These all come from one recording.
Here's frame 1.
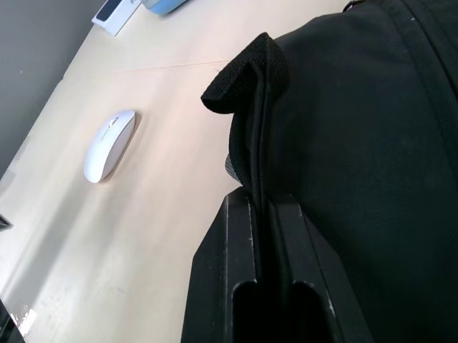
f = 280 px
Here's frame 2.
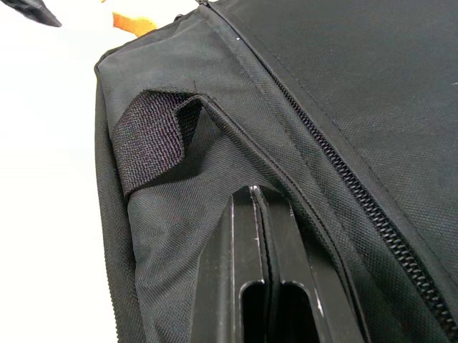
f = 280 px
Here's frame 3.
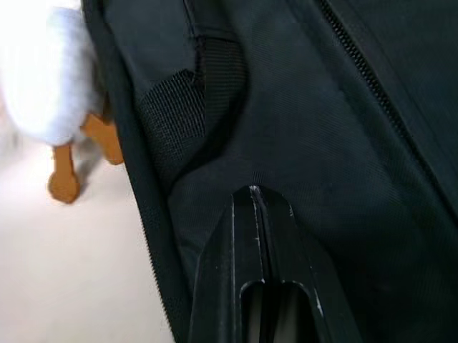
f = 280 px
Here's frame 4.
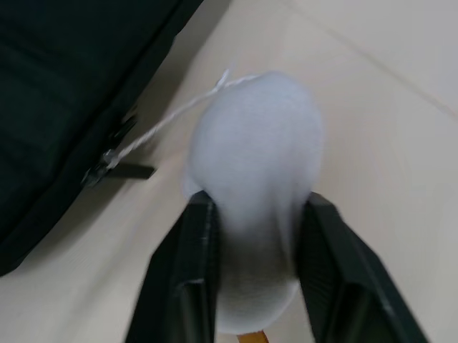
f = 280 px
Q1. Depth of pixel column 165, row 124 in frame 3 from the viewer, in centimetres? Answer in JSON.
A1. {"answer_cm": 11.0}

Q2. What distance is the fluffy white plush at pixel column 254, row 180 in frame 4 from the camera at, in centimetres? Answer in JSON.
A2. {"answer_cm": 7.5}

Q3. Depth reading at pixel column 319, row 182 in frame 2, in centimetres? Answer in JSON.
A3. {"answer_cm": 8.5}

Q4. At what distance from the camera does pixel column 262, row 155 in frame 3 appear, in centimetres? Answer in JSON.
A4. {"answer_cm": 10.4}

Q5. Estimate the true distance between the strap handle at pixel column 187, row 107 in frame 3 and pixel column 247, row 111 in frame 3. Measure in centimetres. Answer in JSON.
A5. {"answer_cm": 2.3}

